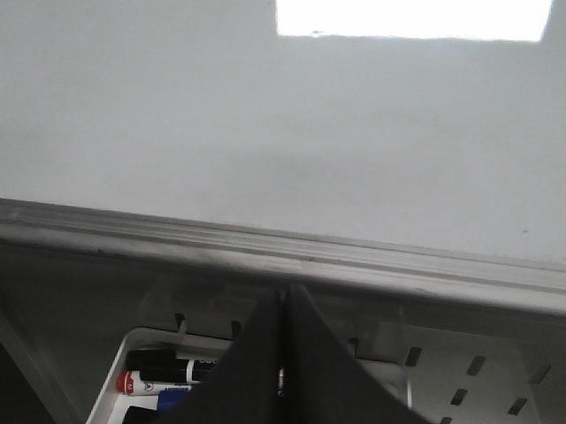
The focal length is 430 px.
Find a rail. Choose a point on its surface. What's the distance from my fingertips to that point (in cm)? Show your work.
Where the fingertips would meet: pixel (289, 320), depth ≈ 11.7 cm
Rail: pixel (283, 255), depth ≈ 20.4 cm
Forward = object depth − fingertip depth = 20.4 − 11.7 = 8.7 cm
Right of the fingertips ≈ -0.2 cm
Down from the fingertips ≈ -0.7 cm
Straight-line distance = √(forward² + right² + down²) = √(8.7² + (-0.2)² + (-0.7)²) = 8.7 cm
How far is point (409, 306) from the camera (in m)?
0.220
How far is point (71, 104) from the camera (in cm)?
22.1
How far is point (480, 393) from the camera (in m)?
0.306
